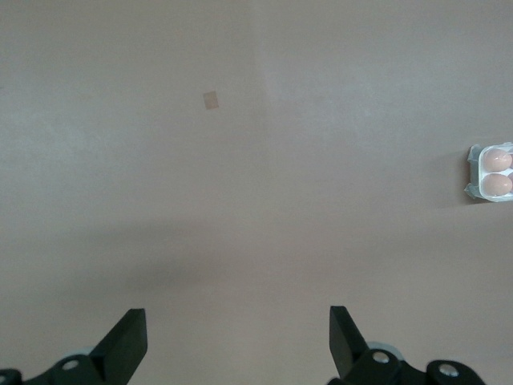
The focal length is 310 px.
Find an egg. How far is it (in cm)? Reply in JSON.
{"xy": [498, 160], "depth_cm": 55.0}
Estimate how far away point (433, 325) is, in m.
0.631
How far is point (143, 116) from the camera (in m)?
0.560
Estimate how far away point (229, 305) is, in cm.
61.2
